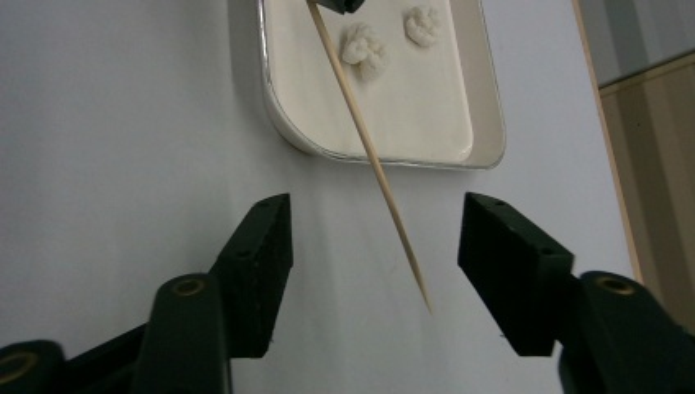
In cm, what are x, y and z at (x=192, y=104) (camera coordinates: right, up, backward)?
(-5.4, 3.2, -12.4)

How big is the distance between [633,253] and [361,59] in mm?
360

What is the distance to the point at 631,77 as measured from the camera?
1096 millimetres

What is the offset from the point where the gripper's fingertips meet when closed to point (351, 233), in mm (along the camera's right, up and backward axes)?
(-7, -9, -41)

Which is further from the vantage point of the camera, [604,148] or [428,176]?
[604,148]

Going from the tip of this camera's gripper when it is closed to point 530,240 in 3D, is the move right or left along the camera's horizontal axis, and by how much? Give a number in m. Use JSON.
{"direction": "right", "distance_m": 0.027}

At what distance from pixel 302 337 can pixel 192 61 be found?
10.7 centimetres

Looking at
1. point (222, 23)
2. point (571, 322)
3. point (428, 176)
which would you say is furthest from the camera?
point (428, 176)

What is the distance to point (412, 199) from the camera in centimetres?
18.0

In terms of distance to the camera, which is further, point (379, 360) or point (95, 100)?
point (379, 360)

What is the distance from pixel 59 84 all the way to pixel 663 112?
140.6cm

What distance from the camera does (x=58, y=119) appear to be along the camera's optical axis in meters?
0.10

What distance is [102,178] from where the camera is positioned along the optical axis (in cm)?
10.4

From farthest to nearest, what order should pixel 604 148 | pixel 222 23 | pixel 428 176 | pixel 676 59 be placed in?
pixel 676 59
pixel 604 148
pixel 428 176
pixel 222 23

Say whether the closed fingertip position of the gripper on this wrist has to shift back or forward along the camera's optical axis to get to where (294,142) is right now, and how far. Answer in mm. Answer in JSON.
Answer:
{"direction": "forward", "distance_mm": 23}

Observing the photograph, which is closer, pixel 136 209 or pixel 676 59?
pixel 136 209

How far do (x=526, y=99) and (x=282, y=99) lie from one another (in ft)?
0.72

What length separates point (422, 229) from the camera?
0.18 meters

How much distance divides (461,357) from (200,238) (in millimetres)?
139

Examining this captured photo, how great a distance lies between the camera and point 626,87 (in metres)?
1.11

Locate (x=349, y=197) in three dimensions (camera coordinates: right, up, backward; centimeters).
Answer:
(0.1, -0.1, -15.6)

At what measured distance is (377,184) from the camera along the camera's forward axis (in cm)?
16.8

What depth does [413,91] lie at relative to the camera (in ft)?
0.63

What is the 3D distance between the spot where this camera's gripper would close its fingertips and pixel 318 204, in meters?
0.04

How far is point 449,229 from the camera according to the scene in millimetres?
192

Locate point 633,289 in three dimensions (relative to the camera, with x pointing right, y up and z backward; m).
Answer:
(0.050, -0.016, -0.061)

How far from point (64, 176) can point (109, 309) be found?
3.9 centimetres
